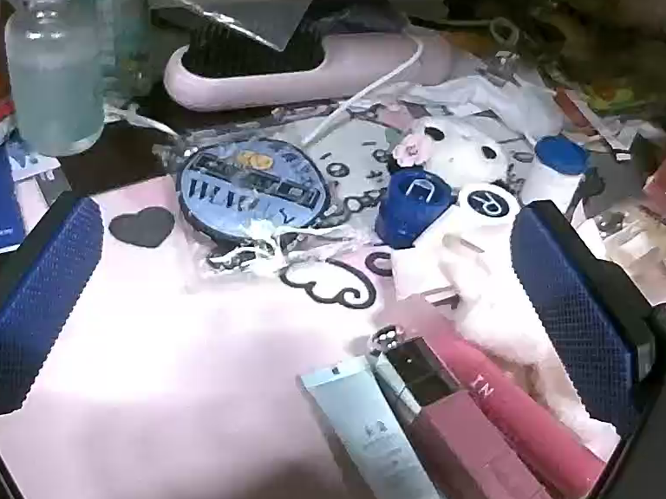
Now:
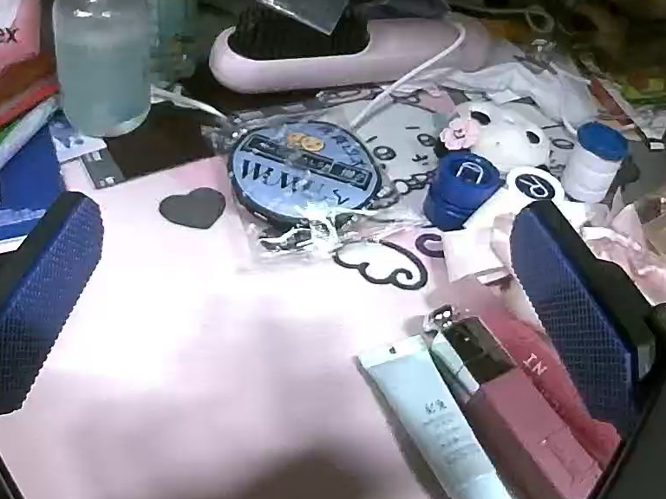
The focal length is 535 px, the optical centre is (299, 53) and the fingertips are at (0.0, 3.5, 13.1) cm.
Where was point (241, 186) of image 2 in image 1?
[188, 205]
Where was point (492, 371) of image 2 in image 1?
[436, 392]
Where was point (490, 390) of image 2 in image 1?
[433, 412]
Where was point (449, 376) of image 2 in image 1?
[393, 397]
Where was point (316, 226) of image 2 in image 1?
[260, 245]
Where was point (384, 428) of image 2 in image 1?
[327, 449]
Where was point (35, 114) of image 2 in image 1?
out of view
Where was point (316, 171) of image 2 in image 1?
[263, 189]
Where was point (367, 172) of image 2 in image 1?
[315, 191]
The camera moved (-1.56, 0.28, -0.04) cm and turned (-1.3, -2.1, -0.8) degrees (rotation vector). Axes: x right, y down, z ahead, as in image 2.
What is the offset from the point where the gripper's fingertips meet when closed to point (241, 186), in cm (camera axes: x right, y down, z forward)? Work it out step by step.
In image 1: (188, 205)
Lens distortion: too large to triangulate
Depth: about 22.3 cm
Right of the camera: about -2.5 cm
Down from the camera: about 5.7 cm
From the fingertips = (right, down, depth) - fingertips = (-2.5, 5.7, 22.3) - (0.0, 3.5, 13.1) = (-2.5, 2.2, 9.2) cm
Between the fingers? no
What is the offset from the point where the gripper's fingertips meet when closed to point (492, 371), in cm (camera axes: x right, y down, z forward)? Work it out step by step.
In image 1: (436, 392)
Lens distortion: too large to triangulate
Depth: about 14.4 cm
Right of the camera: about 6.3 cm
Down from the camera: about 10.4 cm
From the fingertips = (right, down, depth) - fingertips = (6.3, 10.4, 14.4) - (0.0, 3.5, 13.1) = (6.3, 6.9, 1.3) cm
Between the fingers? no
